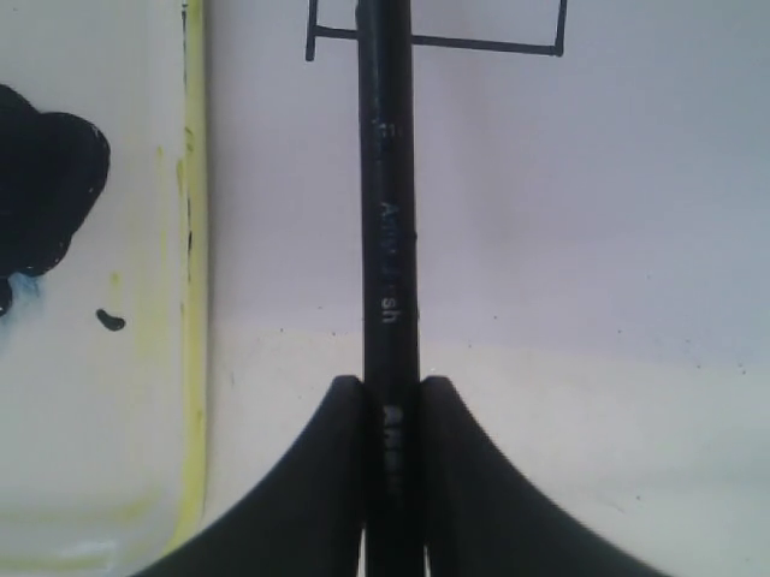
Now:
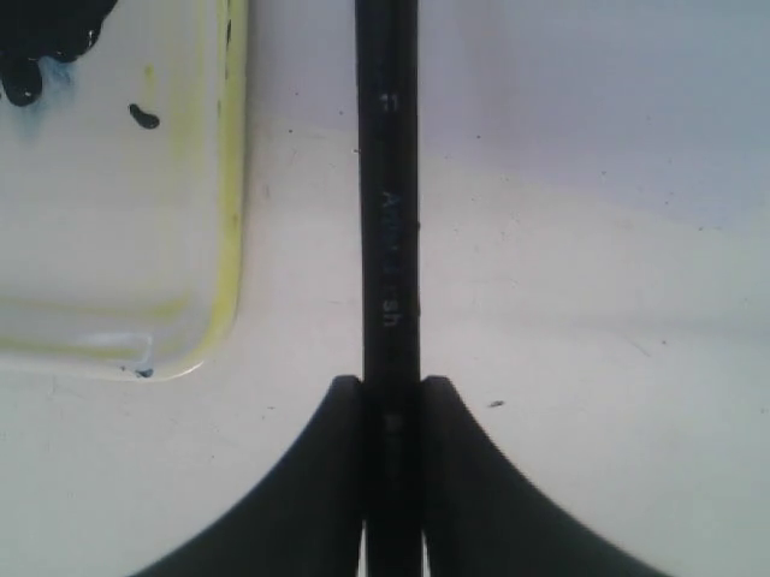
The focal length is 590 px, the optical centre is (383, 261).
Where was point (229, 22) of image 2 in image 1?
[190, 233]
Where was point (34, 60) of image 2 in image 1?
[5, 277]
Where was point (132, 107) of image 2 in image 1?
[100, 312]
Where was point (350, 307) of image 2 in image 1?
hidden
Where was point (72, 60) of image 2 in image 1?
[42, 273]
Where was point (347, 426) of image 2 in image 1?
on the gripper
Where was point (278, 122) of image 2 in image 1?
[240, 315]
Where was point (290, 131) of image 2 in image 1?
[252, 323]
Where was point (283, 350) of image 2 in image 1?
hidden
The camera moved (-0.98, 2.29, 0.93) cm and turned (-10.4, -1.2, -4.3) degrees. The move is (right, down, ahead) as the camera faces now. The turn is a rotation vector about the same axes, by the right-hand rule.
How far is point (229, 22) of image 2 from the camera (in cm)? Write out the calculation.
In image 1: (190, 233)
Lens distortion: small
Corrected for the turn = (190, 233) rotated by (10.4, 1.2, 4.3) degrees = (205, 110)
Disparity in y = 110 - 22 = 88 px
Pixels from centre = 110 - 261 = -151 px
Depth = (focal length * move down - pixels from centre * move ahead) / disparity = (590 * 2.29 - (-151) * 0.93) / 88 = (1351.1 - (-140.43)) / 88 = 1491.53 / 88 = 16.9 cm
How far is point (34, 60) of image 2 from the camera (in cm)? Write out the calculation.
In image 1: (5, 277)
Lens distortion: small
Corrected for the turn = (5, 277) rotated by (10.4, 1.2, 4.3) degrees = (20, 142)
Disparity in y = 142 - 60 = 82 px
Pixels from centre = 142 - 261 = -119 px
Depth = (focal length * move down - pixels from centre * move ahead) / disparity = (590 * 2.29 - (-119) * 0.93) / 82 = (1351.1 - (-110.67)) / 82 = 1461.77 / 82 = 17.8 cm
